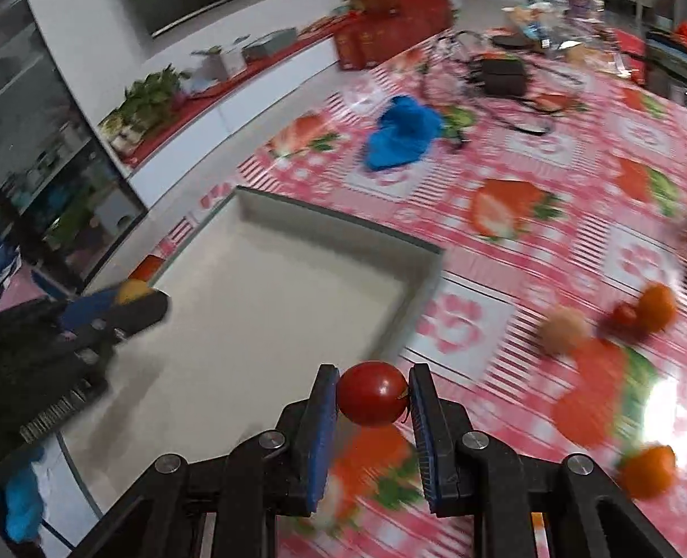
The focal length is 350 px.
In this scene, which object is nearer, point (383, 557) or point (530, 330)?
point (383, 557)

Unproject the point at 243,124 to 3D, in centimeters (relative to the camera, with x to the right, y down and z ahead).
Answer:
(-52.9, -79.3, 161.2)

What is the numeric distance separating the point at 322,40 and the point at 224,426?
2.198m

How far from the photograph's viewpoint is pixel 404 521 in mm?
154

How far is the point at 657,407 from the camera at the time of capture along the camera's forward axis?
0.140 metres

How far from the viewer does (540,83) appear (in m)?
0.397

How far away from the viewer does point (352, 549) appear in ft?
0.490

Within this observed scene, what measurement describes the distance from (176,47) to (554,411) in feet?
6.531

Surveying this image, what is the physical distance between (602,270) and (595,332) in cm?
5.7

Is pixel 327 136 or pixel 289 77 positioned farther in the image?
pixel 289 77

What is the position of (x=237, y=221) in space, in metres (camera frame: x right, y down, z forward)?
(-0.101, -0.055, 0.316)

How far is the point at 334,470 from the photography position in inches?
7.14

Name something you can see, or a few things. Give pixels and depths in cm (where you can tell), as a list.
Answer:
- black box (503, 75): 35.9 cm
- red-and-white strawberry tablecloth (567, 171): 27.6 cm
- red cherry tomato (372, 394): 11.7 cm
- blue cloth (399, 132): 35.2 cm
- yellow fruit (133, 290)

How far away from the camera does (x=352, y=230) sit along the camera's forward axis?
257mm

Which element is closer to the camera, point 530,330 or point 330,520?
point 330,520

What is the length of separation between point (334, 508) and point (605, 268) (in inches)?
9.95

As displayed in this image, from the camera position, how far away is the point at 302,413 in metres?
0.090

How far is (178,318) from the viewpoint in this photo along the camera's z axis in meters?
0.276
